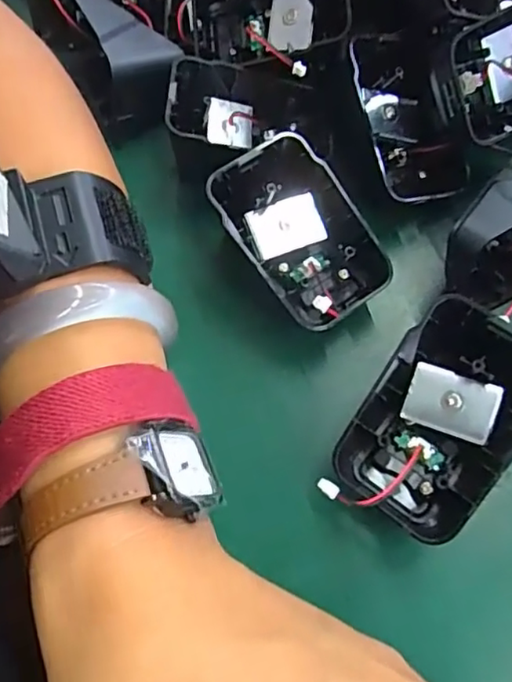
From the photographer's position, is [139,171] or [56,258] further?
[139,171]

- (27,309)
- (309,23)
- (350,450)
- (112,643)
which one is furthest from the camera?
(309,23)

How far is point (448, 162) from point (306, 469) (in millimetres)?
138

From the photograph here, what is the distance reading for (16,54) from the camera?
0.656 feet

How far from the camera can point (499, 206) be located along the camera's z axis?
21.0cm

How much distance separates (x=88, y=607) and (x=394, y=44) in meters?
0.228

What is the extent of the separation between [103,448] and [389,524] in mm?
107

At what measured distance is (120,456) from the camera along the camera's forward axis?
0.156 meters

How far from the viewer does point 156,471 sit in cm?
15.6

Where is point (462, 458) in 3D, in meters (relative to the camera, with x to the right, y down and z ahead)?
(0.068, 0.038, 0.205)

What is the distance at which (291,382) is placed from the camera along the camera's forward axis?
0.775 ft

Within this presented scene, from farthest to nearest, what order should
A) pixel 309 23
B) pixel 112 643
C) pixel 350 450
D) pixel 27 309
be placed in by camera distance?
pixel 309 23 → pixel 350 450 → pixel 27 309 → pixel 112 643

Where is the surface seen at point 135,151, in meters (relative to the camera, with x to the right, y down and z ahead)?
(-0.056, -0.088, 0.269)

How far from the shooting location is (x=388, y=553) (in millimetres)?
212

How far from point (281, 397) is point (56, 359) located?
9.3cm

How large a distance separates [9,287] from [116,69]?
137 millimetres

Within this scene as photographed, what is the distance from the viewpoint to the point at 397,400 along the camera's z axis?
0.204 metres

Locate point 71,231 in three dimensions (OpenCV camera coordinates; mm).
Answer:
(-57, -34, 182)

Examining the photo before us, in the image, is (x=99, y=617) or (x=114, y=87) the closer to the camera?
(x=99, y=617)

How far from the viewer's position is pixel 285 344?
0.241 meters

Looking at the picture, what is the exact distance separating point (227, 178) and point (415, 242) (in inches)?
3.32

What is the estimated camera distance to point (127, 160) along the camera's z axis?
26.9cm

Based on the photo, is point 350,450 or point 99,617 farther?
point 350,450
